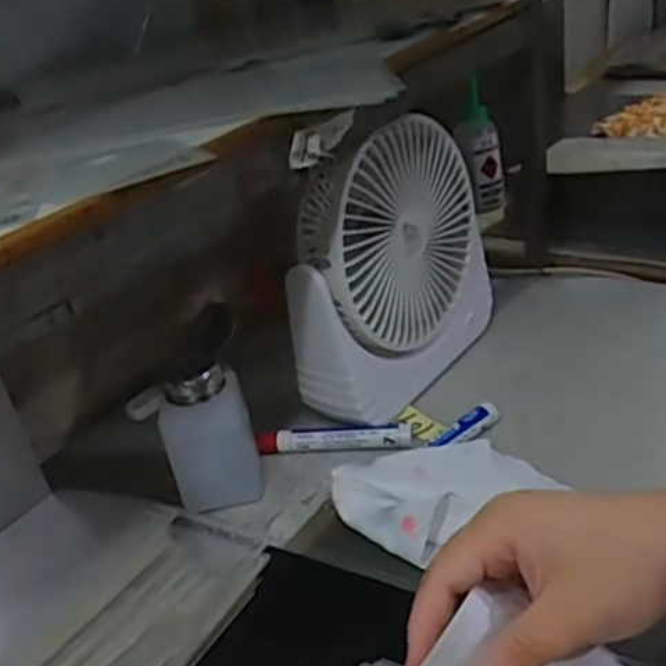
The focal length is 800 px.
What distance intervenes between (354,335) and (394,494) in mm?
122

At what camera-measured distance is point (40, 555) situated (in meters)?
0.482

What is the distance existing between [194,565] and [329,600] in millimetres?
83

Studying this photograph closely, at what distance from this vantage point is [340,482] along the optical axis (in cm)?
50.9

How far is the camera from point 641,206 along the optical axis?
0.776m

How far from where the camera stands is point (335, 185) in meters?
0.513

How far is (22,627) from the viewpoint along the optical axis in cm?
42.4

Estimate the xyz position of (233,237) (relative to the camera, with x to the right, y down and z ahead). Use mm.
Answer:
(-95, -91, 779)

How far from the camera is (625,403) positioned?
60.3 cm

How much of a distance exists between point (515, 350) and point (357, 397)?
179 mm

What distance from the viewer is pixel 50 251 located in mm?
323

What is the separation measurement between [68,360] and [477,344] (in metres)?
0.355

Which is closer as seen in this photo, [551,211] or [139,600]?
[139,600]

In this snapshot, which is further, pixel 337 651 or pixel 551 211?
pixel 551 211

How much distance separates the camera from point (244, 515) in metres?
0.537

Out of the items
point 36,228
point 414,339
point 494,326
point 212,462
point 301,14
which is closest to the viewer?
point 36,228

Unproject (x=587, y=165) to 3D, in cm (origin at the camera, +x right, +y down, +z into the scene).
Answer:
(28.2, -18.5, 87.8)

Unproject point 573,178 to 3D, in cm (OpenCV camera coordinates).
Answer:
(25.0, -16.0, 82.3)

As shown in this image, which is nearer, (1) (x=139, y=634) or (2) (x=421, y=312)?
(1) (x=139, y=634)

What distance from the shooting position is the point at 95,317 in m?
0.702

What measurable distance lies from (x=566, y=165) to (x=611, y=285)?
0.194 metres

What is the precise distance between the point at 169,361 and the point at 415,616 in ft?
1.667

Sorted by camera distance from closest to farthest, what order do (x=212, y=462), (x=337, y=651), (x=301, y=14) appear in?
(x=337, y=651) < (x=212, y=462) < (x=301, y=14)
